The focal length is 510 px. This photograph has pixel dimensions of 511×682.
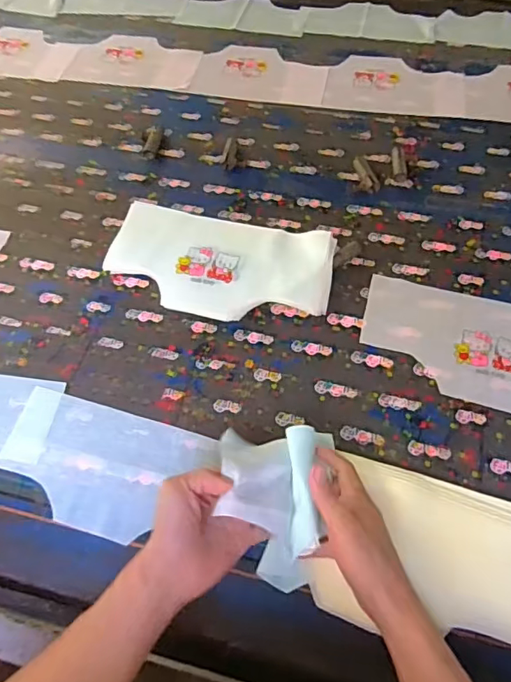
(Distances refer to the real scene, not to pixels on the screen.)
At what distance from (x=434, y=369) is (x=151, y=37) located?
0.888 m

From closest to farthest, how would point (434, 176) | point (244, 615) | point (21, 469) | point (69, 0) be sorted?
1. point (244, 615)
2. point (21, 469)
3. point (434, 176)
4. point (69, 0)

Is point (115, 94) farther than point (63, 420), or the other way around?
point (115, 94)

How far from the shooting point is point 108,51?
100.7 centimetres

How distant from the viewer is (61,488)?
1.892ft

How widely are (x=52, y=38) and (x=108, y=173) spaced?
1.541ft

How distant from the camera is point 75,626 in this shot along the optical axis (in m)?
0.416

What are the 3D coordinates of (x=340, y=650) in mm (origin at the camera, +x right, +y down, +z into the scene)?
(81, 294, 510)

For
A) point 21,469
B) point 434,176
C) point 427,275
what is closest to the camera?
point 21,469

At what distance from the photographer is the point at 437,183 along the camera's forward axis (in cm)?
79.0

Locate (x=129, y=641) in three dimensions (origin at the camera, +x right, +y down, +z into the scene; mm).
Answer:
(-99, 235, 413)

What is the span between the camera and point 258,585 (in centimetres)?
52.5

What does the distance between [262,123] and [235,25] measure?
34.0cm

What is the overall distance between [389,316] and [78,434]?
16.52 inches

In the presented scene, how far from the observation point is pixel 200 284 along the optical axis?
0.688 meters

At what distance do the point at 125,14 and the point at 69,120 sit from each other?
1.230ft

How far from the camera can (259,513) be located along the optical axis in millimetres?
472

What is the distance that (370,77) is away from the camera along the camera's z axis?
0.930m

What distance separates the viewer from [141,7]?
1.091 metres

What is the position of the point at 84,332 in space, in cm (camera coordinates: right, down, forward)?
(-23.0, -1.3, 67.7)

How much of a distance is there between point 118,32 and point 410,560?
112.7 cm

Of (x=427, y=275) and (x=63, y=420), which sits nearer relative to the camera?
(x=63, y=420)

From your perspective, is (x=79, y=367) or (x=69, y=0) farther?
(x=69, y=0)
